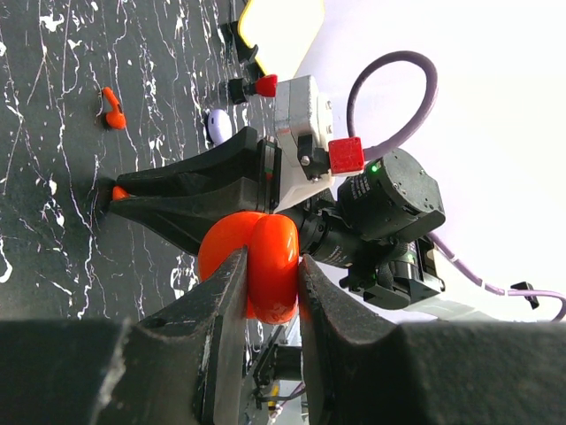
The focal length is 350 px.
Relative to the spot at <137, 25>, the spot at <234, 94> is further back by 23.4 cm.
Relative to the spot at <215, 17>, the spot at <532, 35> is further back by 21.6 cm.
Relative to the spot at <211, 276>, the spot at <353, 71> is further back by 72.4 cm.
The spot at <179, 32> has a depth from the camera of 40.0 cm.
